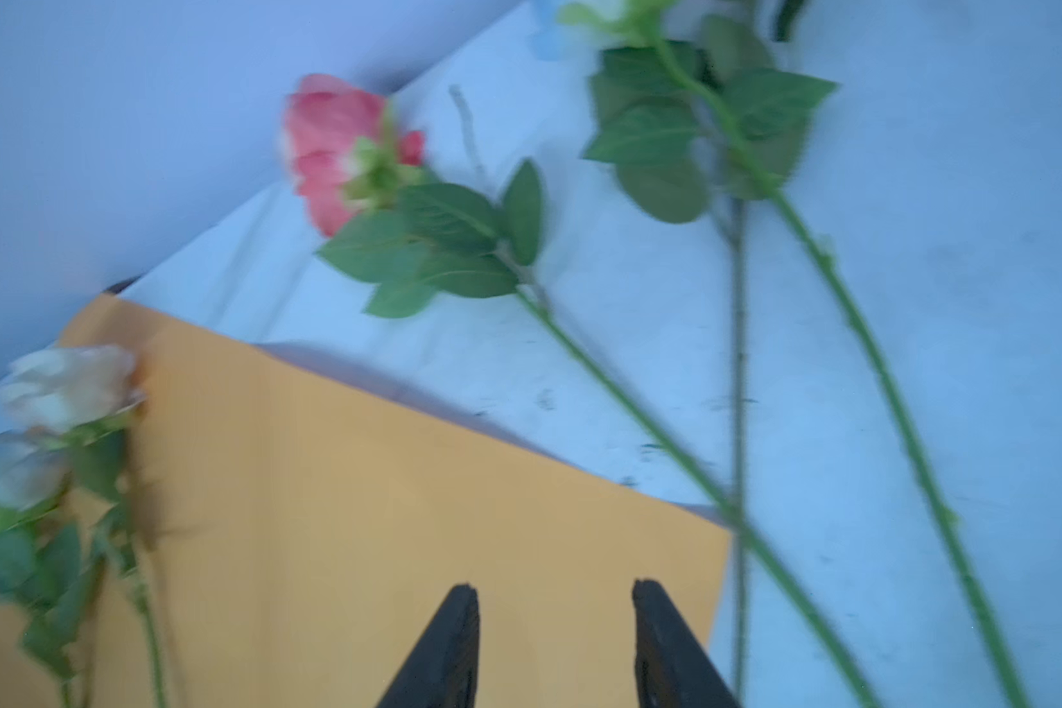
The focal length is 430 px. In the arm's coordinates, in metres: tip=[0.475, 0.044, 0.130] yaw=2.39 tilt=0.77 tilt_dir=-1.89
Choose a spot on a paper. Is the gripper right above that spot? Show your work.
Paper: at (323, 504)
Where the gripper would land: (637, 529)
Gap right in the picture ≈ -0.184 m
Gap up in the picture ≈ 0.006 m
Picture right, in the arm's axes = (cos(yaw), sin(yaw)) = (cos(2.39), sin(2.39)) = (-0.731, 0.683)
Picture up, in the arm's axes = (-sin(yaw), cos(yaw)) = (-0.683, -0.731)
Move = gap right × picture right + gap up × picture up = -0.184 × (-0.731, 0.683) + 0.006 × (-0.683, -0.731) = (0.130, -0.130) m
New position = tip + move = (0.475, 0.044) + (0.130, -0.130) = (0.605, -0.086) m
Length of the move = √(0.130² + (-0.130)²) = 0.184 m
Lined up (within 0.02 m)? 0.184 ≥ 0.02, so no
